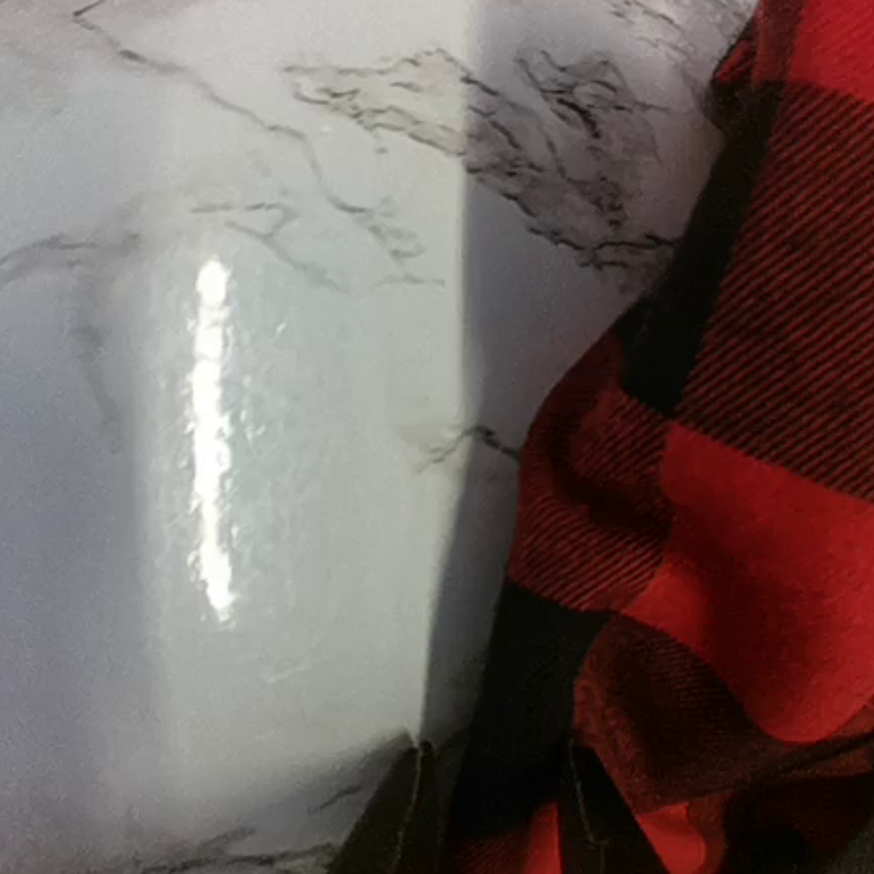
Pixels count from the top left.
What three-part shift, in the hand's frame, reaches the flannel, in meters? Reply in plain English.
0.03 metres to the right, 0.04 metres up and 0.01 metres back, relative to the hand.
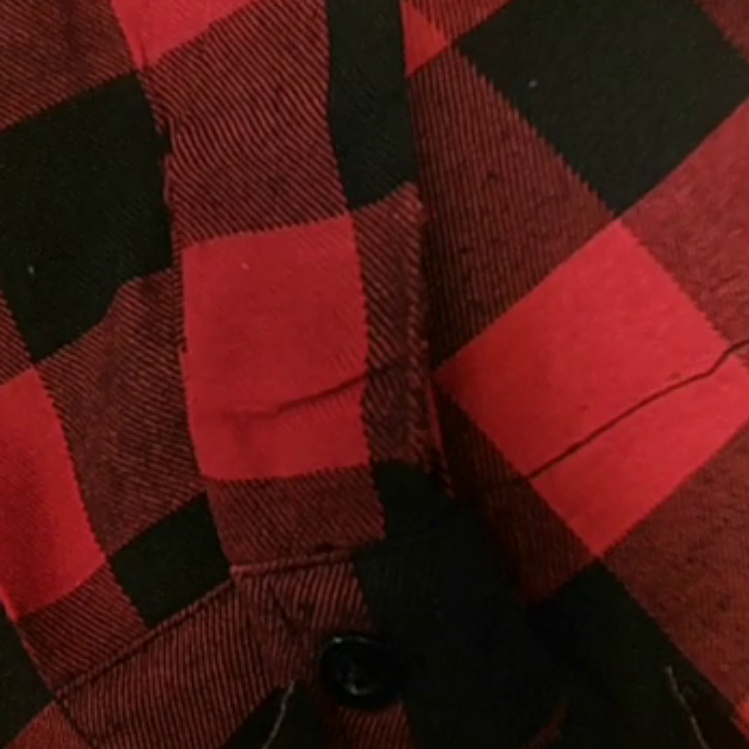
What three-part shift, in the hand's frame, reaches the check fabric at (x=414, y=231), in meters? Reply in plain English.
0.01 metres to the left, 0.06 metres up and 0.03 metres forward, relative to the hand.
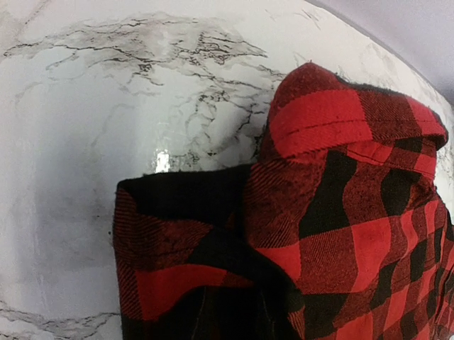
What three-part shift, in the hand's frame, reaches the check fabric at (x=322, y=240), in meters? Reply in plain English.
0.04 metres to the right, 0.02 metres up and 0.01 metres forward, relative to the hand.
